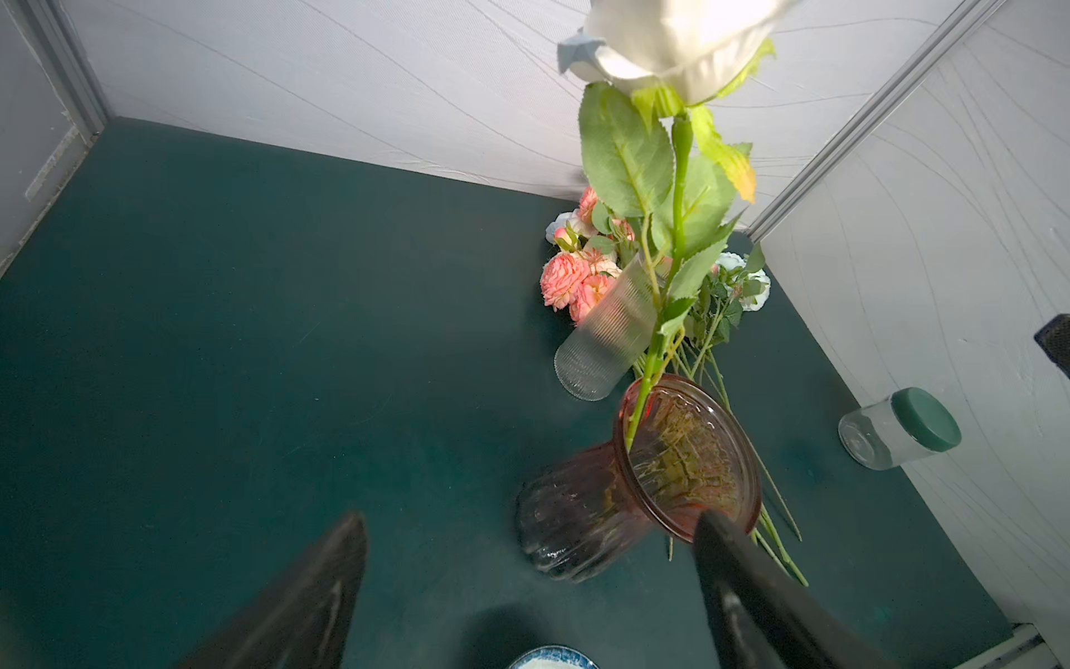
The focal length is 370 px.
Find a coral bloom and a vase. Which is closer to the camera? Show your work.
Coral bloom: at (566, 270), depth ≈ 48.7 cm
Vase: at (592, 505), depth ≈ 26.9 cm
Comparison: 26.9 < 48.7
Answer: vase
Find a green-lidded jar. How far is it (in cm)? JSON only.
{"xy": [904, 428], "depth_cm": 51.3}
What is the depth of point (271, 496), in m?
0.320
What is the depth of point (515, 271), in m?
0.557
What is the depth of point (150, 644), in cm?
25.5
